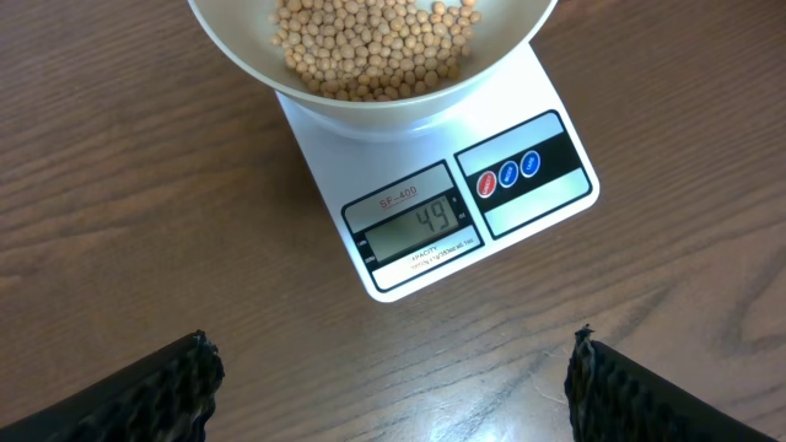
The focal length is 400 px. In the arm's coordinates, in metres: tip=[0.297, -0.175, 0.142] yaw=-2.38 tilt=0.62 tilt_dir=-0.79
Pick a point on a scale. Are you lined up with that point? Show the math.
Scale: at (446, 186)
Going straight down, the gripper lands at: (396, 317)
Offset right in the image ≈ 0.029 m
Offset up in the image ≈ 0.076 m
Image right, in the arm's axes = (cos(yaw), sin(yaw)) = (cos(-2.38), sin(-2.38)) = (-0.724, -0.690)
Image up, in the arm's axes = (-sin(yaw), cos(yaw)) = (0.690, -0.724)
Move = offset right * image right + offset up * image up = 0.029 * (-0.724, -0.690) + 0.076 * (0.690, -0.724) = (0.031, -0.075) m
New position = tip + move = (0.297, -0.175) + (0.031, -0.075) = (0.328, -0.250) m
Distance to move = sqrt(0.031^2 + (-0.075)^2) = 0.081 m
Lined up (within 0.02 m)? 0.081 >= 0.02, so no
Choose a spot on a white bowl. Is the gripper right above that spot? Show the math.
White bowl: at (233, 19)
Going straight down, the gripper lands at: (396, 317)
Offset right in the image ≈ -0.079 m
Offset up in the image ≈ 0.145 m
Image right, in the arm's axes = (cos(yaw), sin(yaw)) = (cos(-2.38), sin(-2.38)) = (-0.724, -0.690)
Image up, in the arm's axes = (-sin(yaw), cos(yaw)) = (0.690, -0.724)
Move = offset right * image right + offset up * image up = -0.079 * (-0.724, -0.690) + 0.145 * (0.690, -0.724) = (0.157, -0.050) m
New position = tip + move = (0.297, -0.175) + (0.157, -0.050) = (0.454, -0.225) m
Distance to move = sqrt(0.157^2 + (-0.050)^2) = 0.165 m
Lined up (within 0.02 m)? 0.165 >= 0.02, so no
